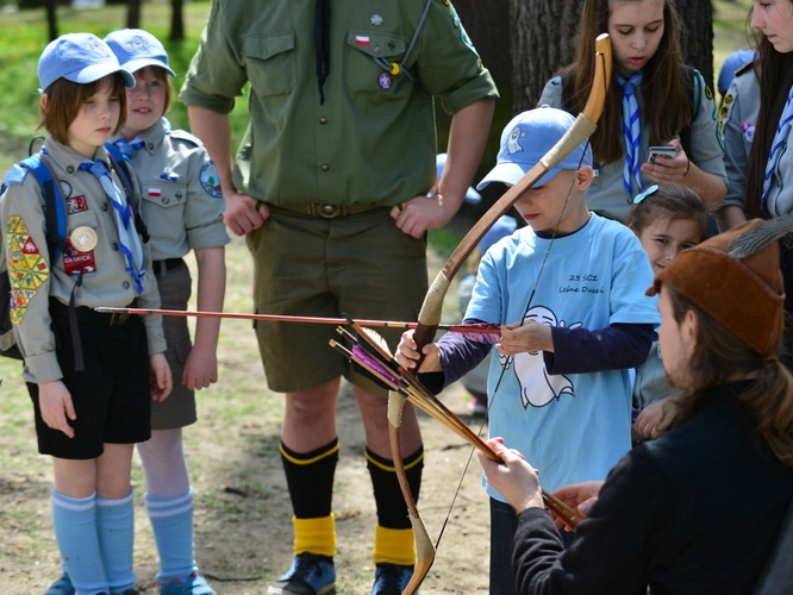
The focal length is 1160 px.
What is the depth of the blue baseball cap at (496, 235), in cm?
561.3
